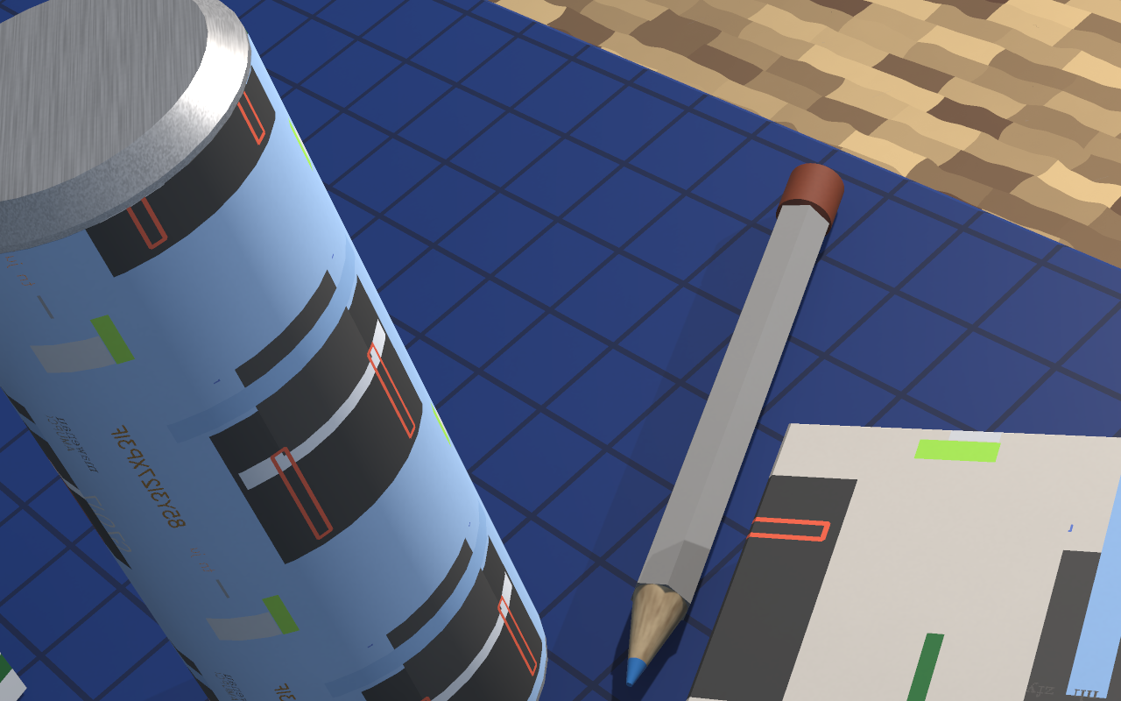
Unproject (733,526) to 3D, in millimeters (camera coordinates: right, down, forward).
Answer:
(29, 30, 405)

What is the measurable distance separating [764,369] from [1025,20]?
1200 mm

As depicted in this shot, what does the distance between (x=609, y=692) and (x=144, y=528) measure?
0.090 metres

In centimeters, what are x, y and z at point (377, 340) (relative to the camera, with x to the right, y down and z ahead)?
(-2.6, -0.1, 33.9)

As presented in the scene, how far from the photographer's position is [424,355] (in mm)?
463

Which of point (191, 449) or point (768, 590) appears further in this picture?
point (768, 590)

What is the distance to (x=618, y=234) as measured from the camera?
0.470 meters

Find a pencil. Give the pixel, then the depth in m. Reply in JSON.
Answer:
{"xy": [730, 413], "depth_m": 0.410}

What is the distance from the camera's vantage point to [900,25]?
160.6 cm

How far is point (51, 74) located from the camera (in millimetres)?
315

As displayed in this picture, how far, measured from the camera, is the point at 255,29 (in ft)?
1.865

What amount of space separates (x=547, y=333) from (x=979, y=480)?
0.118 meters

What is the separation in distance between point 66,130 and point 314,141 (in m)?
0.224

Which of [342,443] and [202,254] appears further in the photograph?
[342,443]

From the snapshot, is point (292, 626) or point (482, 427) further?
point (482, 427)

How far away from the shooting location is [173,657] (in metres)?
0.425

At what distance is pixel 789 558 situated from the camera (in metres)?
0.362

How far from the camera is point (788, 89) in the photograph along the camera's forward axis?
1594 mm
